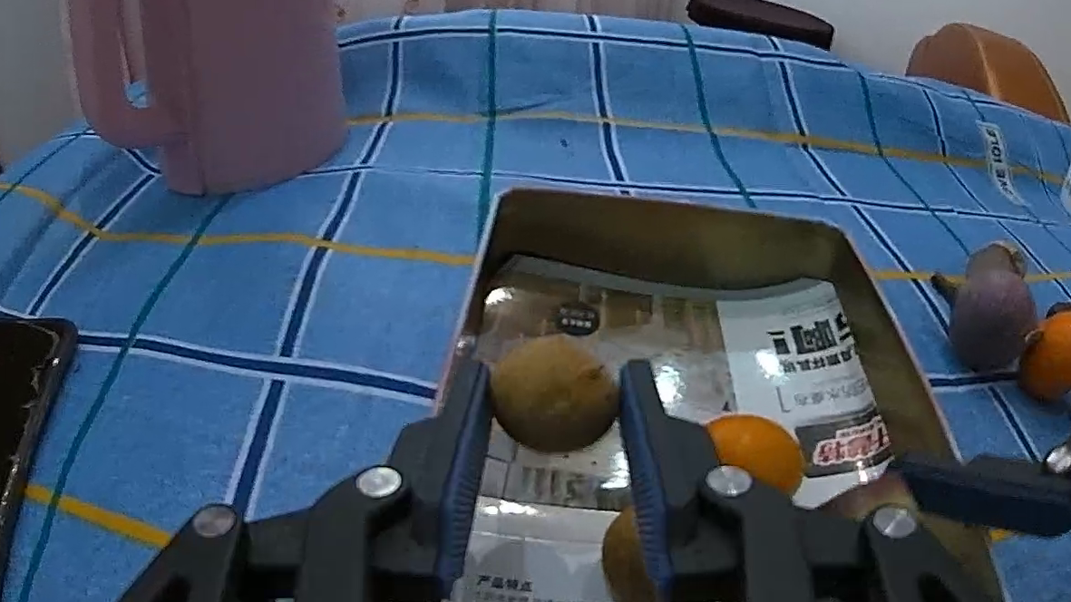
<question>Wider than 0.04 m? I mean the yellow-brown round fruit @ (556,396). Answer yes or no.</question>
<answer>No</answer>
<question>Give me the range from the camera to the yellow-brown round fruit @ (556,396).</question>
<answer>Its depth is about 4.2 in.</answer>
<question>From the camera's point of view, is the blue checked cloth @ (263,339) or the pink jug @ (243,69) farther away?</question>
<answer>My answer is the pink jug.</answer>
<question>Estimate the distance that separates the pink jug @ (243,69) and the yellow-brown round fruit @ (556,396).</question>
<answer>Straight line: 10.5 in.</answer>
